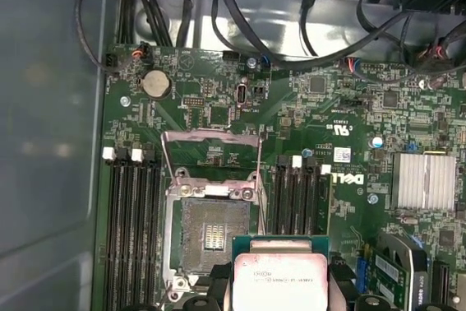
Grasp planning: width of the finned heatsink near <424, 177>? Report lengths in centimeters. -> 4.7 centimeters.
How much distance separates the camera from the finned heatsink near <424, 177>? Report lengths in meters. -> 0.248 meters.
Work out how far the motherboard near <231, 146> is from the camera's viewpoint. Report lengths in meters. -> 0.254 meters.
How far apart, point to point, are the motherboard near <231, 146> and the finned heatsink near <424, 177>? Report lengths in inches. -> 5.9 inches.
